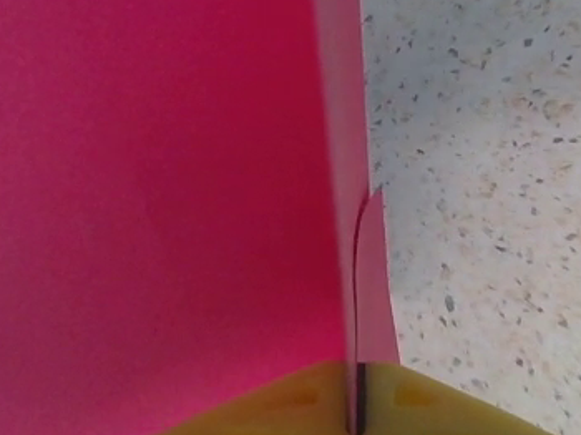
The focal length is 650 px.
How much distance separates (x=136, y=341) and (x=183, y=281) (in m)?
0.016

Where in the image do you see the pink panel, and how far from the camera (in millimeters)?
(70, 95), 119 millimeters

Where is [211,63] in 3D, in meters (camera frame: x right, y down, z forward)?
(-0.014, -0.028, 0.116)

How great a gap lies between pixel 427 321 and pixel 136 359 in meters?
0.123

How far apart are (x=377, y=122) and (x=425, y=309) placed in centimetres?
6.9

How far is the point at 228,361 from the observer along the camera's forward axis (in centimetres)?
13.3

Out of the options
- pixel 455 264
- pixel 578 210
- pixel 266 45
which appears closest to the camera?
pixel 266 45

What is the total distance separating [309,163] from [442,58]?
0.116 metres

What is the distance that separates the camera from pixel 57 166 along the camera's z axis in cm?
12.2

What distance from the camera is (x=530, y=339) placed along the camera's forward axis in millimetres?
208

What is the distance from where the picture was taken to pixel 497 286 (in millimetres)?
213

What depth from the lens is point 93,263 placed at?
0.418 feet

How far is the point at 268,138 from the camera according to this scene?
12.0 cm

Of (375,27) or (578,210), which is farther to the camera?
(375,27)

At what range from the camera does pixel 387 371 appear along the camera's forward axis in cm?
8.6

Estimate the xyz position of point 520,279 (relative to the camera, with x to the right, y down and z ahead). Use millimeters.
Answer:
(76, 20, 209)

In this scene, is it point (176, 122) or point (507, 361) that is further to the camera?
point (507, 361)

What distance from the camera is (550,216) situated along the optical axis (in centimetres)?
20.1
